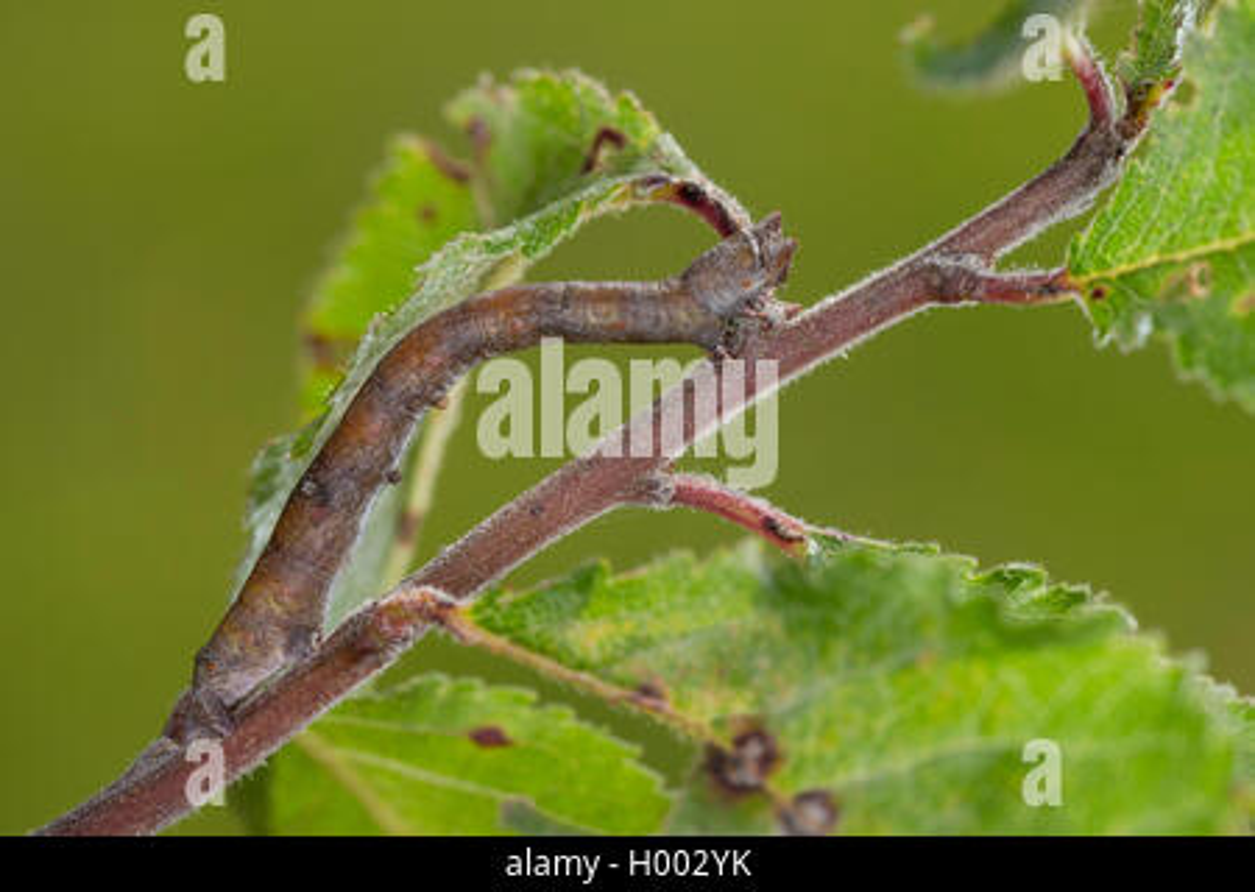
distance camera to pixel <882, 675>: 10cm.
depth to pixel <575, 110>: 14cm.
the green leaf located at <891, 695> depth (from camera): 10cm.
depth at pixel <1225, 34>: 11cm.
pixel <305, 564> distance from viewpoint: 13cm.
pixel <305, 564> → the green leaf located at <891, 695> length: 4cm.
